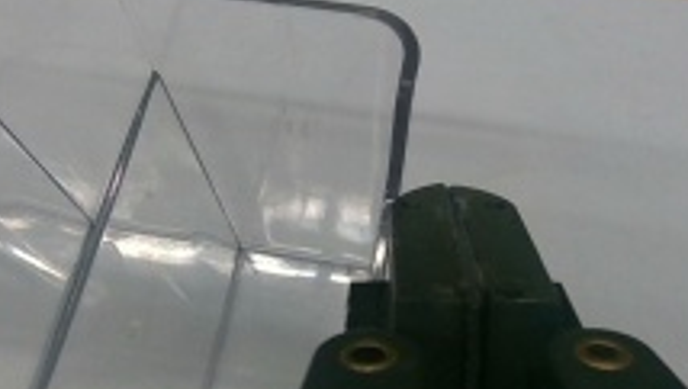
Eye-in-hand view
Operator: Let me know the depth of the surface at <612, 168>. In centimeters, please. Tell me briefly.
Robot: 20.0 cm.
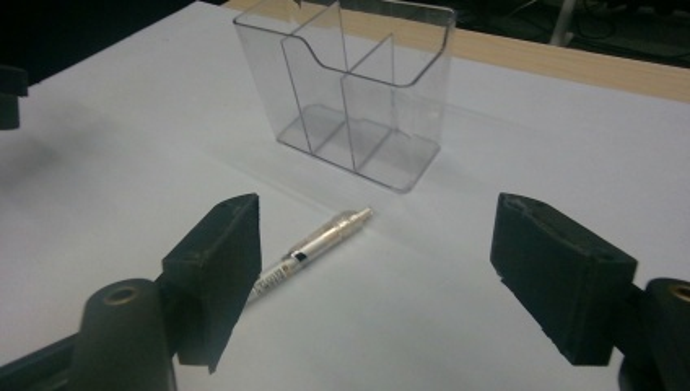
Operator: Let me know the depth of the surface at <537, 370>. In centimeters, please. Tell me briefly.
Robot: 16.9 cm.
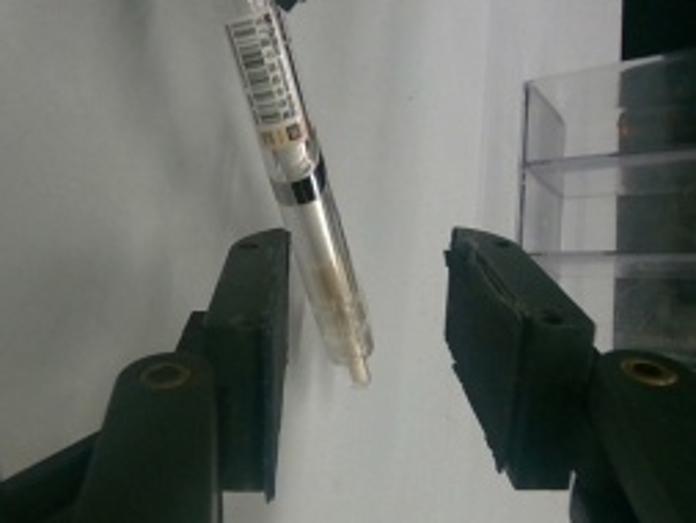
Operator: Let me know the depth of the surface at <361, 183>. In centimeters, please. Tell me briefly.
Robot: 17.7 cm.
